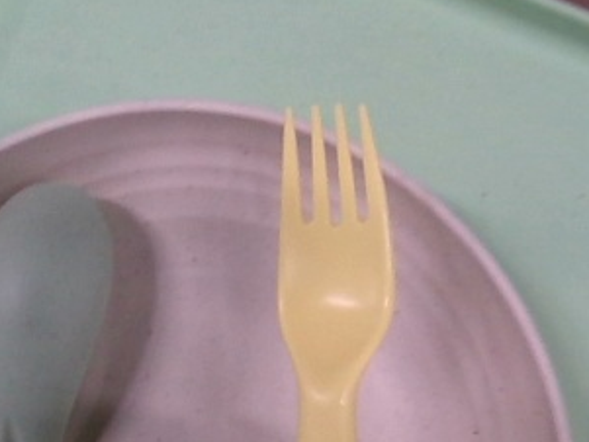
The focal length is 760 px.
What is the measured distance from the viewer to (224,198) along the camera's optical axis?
19.9cm

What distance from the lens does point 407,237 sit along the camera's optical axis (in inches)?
7.32

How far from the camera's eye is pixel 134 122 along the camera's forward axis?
0.19 m

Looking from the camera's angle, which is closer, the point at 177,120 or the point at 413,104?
the point at 177,120

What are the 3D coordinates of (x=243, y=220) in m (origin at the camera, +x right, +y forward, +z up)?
(-0.013, 0.200, 0.000)

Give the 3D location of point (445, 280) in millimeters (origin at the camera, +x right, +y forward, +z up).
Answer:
(38, 186, -15)

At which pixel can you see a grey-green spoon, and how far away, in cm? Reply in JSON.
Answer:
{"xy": [36, 339], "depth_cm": 17.9}

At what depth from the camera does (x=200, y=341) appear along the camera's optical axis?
20.2 centimetres

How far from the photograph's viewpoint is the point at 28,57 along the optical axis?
226 mm

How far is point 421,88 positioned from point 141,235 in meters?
0.09

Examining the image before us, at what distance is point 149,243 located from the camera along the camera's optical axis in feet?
0.66

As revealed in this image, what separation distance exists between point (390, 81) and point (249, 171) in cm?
5.1

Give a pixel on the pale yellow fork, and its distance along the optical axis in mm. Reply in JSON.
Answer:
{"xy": [329, 308], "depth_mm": 161}

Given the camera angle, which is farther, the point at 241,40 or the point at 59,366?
the point at 241,40

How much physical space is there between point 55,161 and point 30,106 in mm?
40

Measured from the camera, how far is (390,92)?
214 mm

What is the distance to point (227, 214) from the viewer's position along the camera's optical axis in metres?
0.20

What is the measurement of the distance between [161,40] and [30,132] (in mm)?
54

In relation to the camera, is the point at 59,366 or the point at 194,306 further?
the point at 194,306
